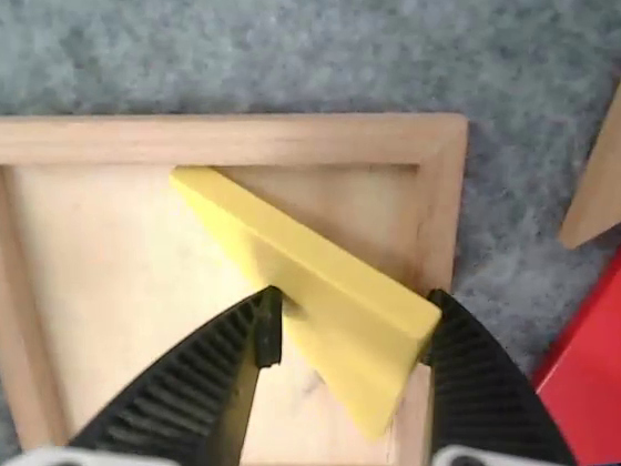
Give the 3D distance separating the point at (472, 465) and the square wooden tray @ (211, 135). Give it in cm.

8.2

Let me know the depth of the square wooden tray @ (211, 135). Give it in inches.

4.5

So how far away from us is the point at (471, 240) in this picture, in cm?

13.0

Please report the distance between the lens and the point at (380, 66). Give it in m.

0.114

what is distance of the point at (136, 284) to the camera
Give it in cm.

13.9

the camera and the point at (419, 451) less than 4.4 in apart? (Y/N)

N

